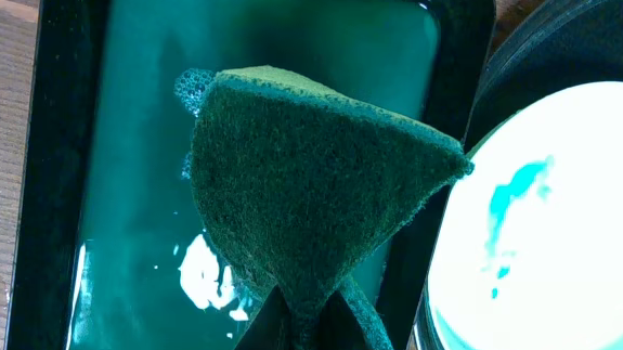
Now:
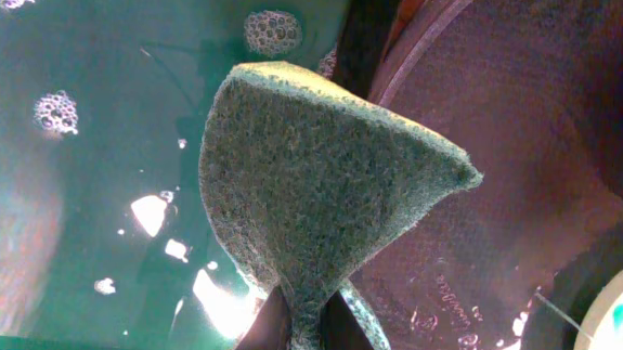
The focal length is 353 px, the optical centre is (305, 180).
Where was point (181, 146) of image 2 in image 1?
hidden
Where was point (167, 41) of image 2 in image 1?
hidden
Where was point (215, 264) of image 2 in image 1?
hidden
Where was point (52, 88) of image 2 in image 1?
hidden
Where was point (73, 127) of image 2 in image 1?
hidden
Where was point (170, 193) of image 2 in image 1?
hidden
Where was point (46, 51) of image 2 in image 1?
hidden
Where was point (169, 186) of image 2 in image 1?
hidden
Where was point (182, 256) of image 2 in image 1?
hidden
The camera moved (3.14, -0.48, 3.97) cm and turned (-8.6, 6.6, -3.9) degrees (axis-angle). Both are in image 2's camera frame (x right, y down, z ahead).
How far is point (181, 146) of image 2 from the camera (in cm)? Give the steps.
Match in image 1: hidden, so can't triangulate
Estimated depth ≈ 15.9 cm
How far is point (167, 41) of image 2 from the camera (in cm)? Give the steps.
Match in image 1: hidden, so can't triangulate
Estimated depth ≈ 14.4 cm
